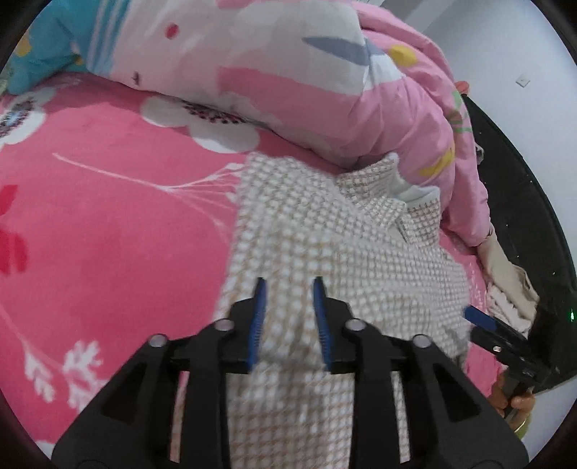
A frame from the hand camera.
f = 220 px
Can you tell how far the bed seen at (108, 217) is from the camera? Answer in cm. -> 15.7cm
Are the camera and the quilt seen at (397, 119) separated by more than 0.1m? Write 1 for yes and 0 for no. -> 1
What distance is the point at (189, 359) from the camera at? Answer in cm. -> 6.0cm
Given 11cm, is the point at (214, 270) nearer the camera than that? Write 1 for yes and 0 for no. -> 0
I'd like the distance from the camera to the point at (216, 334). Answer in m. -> 0.070m
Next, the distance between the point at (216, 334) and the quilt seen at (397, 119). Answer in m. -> 0.338m
